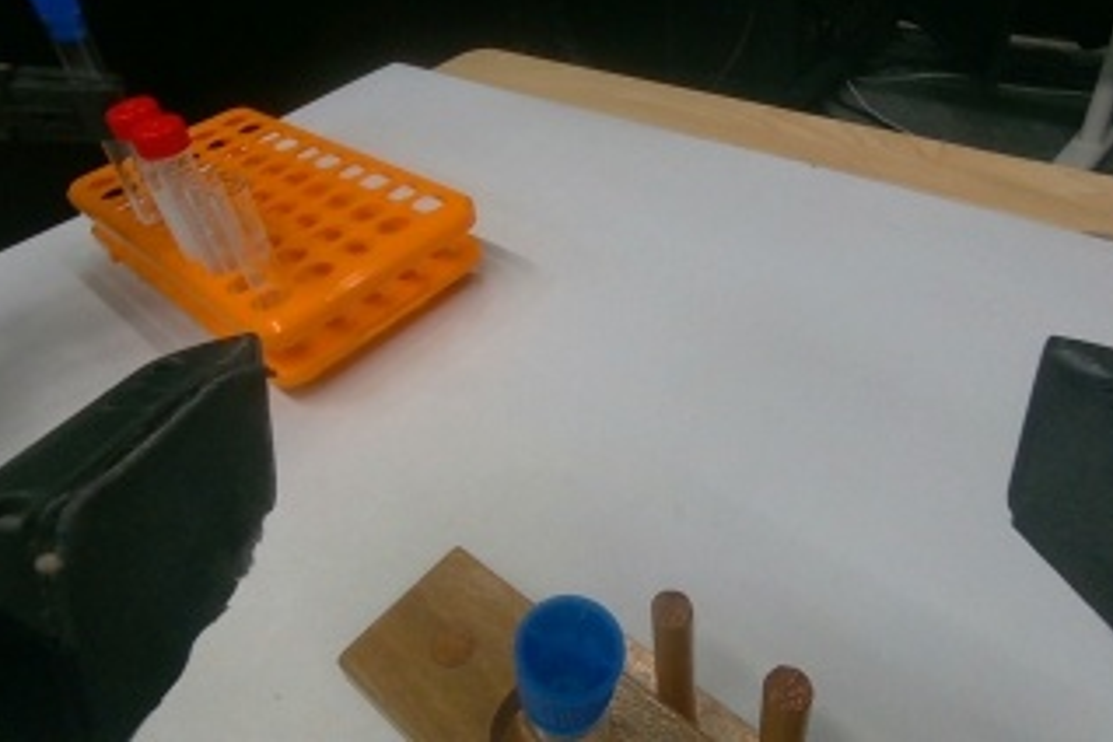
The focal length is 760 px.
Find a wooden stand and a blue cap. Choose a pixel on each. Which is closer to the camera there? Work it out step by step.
Wooden stand: pixel (425, 663), depth ≈ 15.3 cm
Blue cap: pixel (572, 638), depth ≈ 11.2 cm
Depths: 11.2 < 15.3
Closer: blue cap
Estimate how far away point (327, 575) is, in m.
0.272
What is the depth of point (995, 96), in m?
1.776
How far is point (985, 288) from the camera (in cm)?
34.3
